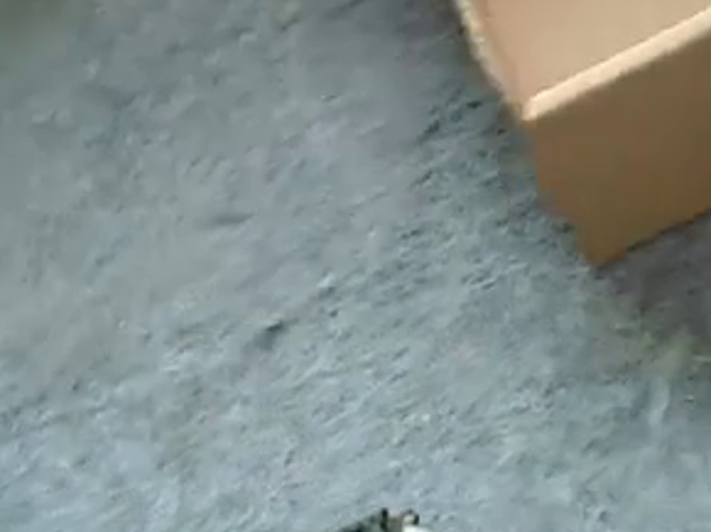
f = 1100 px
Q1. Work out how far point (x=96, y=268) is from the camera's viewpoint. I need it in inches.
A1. About 11.1 in from the camera.

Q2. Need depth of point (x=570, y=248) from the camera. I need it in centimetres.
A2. 22.5 cm or so.

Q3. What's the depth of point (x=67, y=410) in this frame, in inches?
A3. Maybe 10.4 in.

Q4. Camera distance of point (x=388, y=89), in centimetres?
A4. The depth is 26.7 cm.

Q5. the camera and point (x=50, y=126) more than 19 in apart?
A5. No.

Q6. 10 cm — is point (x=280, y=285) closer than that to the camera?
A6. No.

